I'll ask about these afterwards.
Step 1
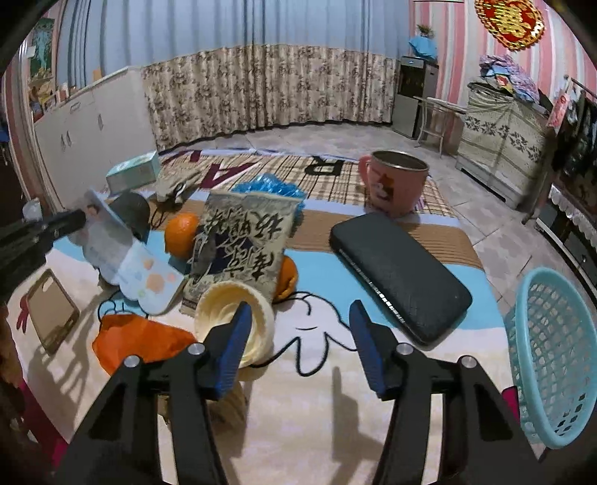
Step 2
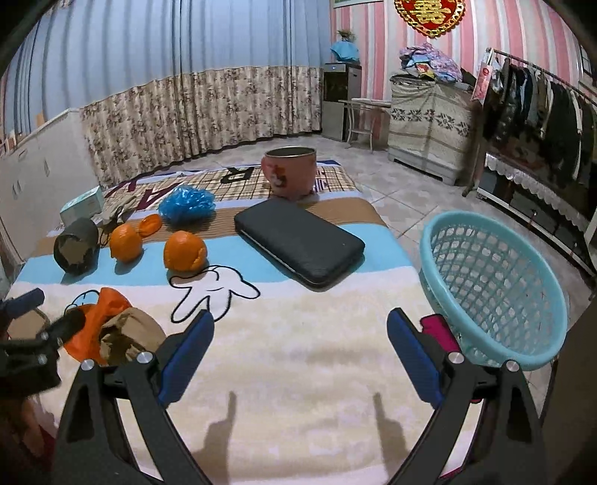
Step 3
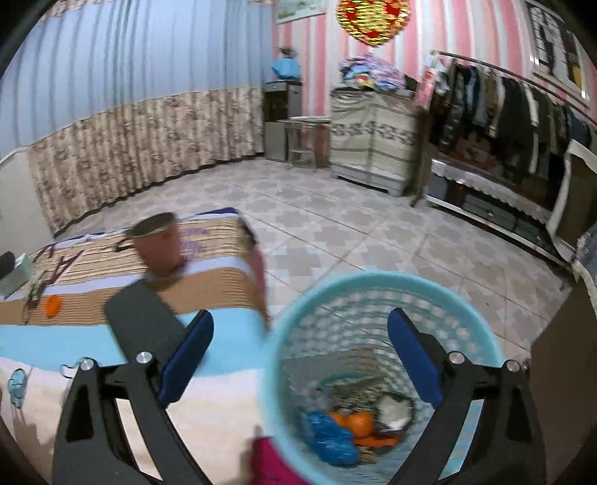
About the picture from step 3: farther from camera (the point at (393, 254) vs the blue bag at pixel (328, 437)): the point at (393, 254)
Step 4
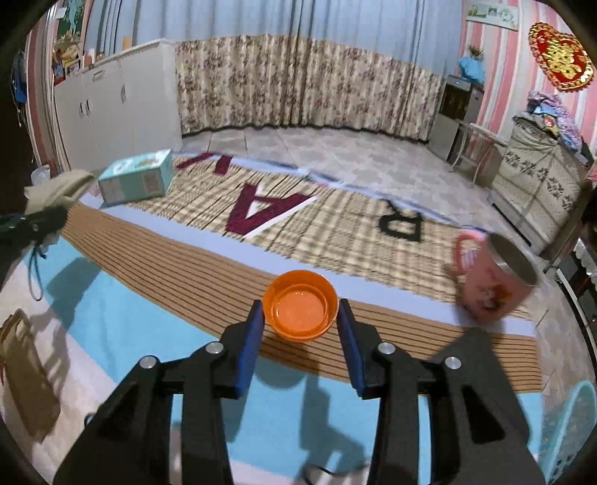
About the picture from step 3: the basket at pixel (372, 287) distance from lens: 27 cm
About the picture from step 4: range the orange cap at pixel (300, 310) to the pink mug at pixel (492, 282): 17 cm
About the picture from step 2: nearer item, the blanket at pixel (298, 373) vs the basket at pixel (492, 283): the blanket
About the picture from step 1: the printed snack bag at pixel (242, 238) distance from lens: 19 cm
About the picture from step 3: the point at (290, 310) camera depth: 22 cm
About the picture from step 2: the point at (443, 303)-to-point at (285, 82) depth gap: 209 cm
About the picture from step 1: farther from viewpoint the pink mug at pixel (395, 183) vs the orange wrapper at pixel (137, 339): the pink mug
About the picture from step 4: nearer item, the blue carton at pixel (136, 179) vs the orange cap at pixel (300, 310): the orange cap
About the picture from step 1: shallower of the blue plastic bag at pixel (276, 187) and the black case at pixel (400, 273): the black case
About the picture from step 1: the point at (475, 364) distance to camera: 5 cm
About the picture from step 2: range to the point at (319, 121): 278 cm
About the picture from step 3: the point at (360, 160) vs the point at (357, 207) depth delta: 26 cm
